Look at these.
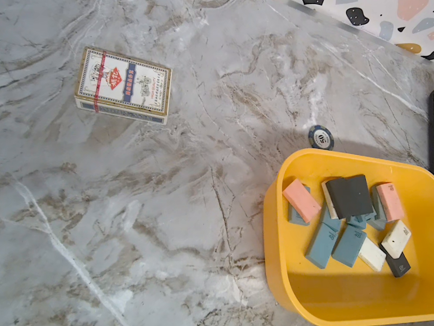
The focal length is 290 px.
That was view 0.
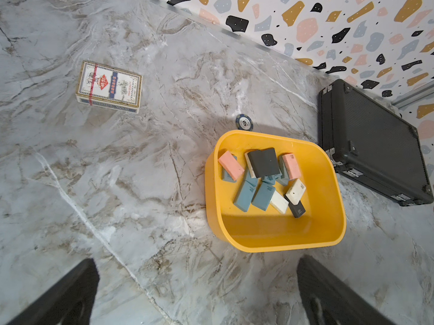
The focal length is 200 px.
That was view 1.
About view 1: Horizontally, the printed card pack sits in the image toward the left.
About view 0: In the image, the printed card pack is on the left.
